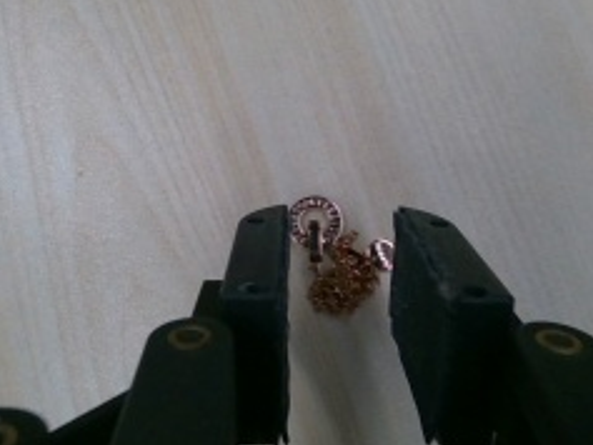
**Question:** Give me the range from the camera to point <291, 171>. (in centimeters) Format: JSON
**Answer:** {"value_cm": 12.4}

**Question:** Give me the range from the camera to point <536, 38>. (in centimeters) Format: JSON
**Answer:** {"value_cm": 12.7}

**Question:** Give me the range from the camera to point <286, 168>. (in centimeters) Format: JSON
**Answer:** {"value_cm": 12.4}

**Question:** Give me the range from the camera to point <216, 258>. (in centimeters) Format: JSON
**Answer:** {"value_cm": 12.2}

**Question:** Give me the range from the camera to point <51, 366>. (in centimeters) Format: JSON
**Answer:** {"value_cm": 11.9}

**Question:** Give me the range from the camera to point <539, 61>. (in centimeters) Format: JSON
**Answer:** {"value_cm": 12.6}

